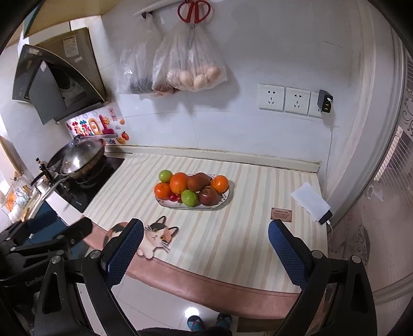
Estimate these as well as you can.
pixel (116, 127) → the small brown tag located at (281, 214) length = 920 millimeters
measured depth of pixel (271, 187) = 567 millimeters
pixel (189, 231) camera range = 483 millimeters
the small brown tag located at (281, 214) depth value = 475 millimeters
